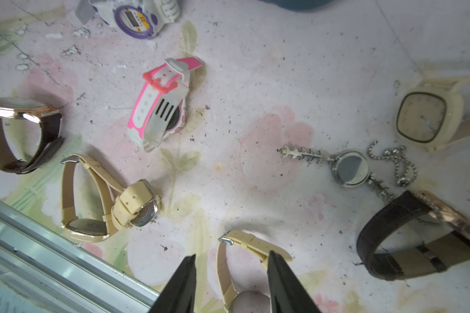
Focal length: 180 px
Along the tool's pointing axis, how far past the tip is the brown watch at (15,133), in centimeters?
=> Measured along the approach axis, the fingertips are short of the brown watch at (15,133) by 11.7 centimeters.
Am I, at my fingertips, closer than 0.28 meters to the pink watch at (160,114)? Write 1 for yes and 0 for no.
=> 1
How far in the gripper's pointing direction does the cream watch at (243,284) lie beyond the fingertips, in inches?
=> The fingertips would come level with the cream watch at (243,284) after a forward move of 1.7 inches.
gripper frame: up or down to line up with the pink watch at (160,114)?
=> In the gripper frame, the vertical direction toward the pink watch at (160,114) is up.
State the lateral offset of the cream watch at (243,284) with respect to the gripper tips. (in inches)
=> The left-right offset of the cream watch at (243,284) with respect to the end effector is 0.5 inches to the right.
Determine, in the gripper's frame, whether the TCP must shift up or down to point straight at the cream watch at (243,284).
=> In the gripper's own frame, pointing straight at the cream watch at (243,284) requires the gripper to move down.
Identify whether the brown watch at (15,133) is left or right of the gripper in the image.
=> Relative to the gripper, the brown watch at (15,133) is on the left.
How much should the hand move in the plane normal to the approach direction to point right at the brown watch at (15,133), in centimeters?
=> To center the brown watch at (15,133) on the tool axis, the gripper moves 22.4 centimeters to the left and 2.6 centimeters up.
